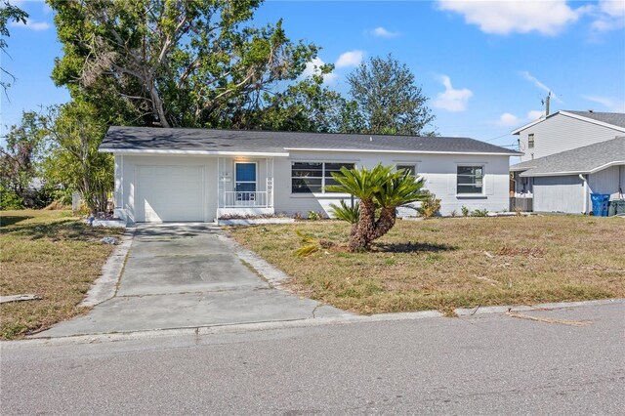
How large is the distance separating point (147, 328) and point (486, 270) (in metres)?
6.03

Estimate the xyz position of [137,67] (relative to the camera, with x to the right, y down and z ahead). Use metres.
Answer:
(-9.18, -7.34, 27.08)

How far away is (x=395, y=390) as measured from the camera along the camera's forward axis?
13.5ft

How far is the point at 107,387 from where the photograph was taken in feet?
13.8

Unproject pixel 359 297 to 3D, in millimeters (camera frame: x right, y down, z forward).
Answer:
(669, 1263, 7305)

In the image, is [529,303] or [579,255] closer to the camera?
[529,303]

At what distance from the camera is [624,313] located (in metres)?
6.66

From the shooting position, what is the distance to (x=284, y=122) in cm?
3141

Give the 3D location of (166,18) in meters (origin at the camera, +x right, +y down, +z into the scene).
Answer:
(-7.59, -9.87, 26.86)

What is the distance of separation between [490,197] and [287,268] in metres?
16.8

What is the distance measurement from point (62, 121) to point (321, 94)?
15504 millimetres

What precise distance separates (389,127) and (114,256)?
3766cm

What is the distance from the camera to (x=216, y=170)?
1988cm

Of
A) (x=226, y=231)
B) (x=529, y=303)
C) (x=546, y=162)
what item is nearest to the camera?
(x=529, y=303)

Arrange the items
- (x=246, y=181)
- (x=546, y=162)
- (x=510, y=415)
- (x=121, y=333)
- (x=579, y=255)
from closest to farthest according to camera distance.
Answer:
(x=510, y=415) → (x=121, y=333) → (x=579, y=255) → (x=246, y=181) → (x=546, y=162)

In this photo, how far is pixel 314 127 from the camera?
1307 inches

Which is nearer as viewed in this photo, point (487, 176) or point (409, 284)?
point (409, 284)

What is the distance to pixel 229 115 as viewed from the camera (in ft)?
103

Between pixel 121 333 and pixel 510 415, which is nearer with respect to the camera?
pixel 510 415

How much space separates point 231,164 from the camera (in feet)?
65.8

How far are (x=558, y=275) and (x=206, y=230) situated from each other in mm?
11000

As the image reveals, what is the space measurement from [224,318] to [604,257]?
8474 millimetres

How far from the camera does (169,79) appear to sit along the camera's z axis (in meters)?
29.0
